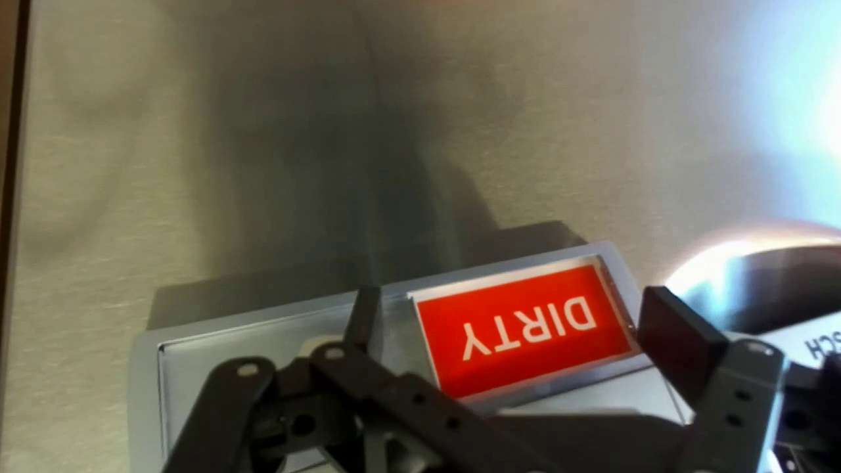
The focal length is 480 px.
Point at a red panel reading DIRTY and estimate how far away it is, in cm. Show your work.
Position in the image: (515, 330)
Edge pixels: (513, 282), (537, 376)
Size in pixels = √((537 - 513)² + (376 - 282)²) = 97 px
Real size ≈ 3.5 cm
Depth = focal length · real size / size in pixels = 480 · 3.5 / 97 = 17.3 cm
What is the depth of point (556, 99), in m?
0.243
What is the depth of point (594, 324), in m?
0.181
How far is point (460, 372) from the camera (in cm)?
16.5
